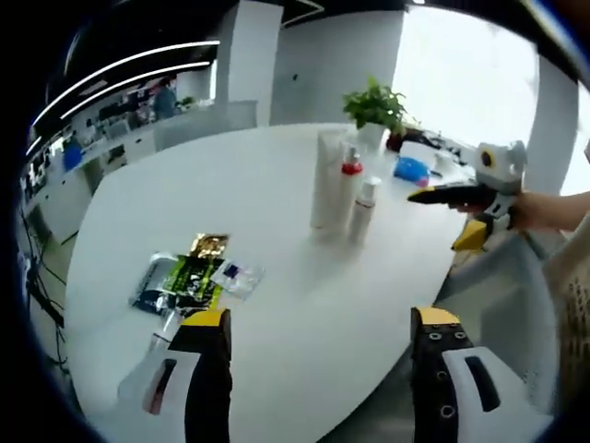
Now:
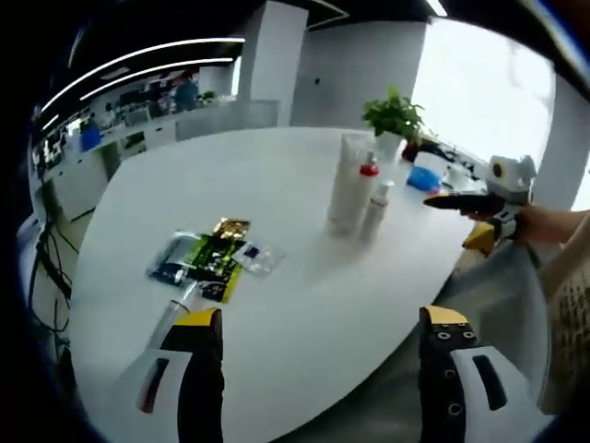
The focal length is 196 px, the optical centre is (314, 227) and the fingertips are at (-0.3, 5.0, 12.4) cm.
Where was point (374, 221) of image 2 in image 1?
[362, 225]
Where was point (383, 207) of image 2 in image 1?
[369, 208]
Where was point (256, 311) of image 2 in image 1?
[241, 337]
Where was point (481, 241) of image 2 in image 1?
[472, 242]
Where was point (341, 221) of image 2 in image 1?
[325, 227]
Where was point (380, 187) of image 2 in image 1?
[365, 187]
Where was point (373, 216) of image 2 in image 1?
[360, 220]
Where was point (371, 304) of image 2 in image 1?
[364, 316]
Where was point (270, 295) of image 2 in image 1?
[254, 318]
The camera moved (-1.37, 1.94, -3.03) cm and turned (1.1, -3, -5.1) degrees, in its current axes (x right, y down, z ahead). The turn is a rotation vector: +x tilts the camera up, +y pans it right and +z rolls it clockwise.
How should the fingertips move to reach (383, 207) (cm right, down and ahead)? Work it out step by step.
Same point in image 1: (369, 208)
Lens distortion: too large to triangulate
Depth ≈ 31.9 cm
Right of the camera ≈ 11.8 cm
Down from the camera ≈ -3.4 cm
From the fingertips = (right, down, depth) − fingertips = (11.8, -3.4, 31.9) − (-0.3, 5.0, 12.4) = (12.1, -8.4, 19.5) cm
If I closed now, would that point be between the fingertips? no
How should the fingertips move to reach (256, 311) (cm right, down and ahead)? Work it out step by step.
Same point in image 1: (241, 337)
Lens distortion: too large to triangulate
Depth ≈ 22.8 cm
Right of the camera ≈ -7.4 cm
Down from the camera ≈ 10.8 cm
From the fingertips = (right, down, depth) − fingertips = (-7.4, 10.8, 22.8) − (-0.3, 5.0, 12.4) = (-7.1, 5.8, 10.4) cm
If I closed now, would that point be between the fingertips? no
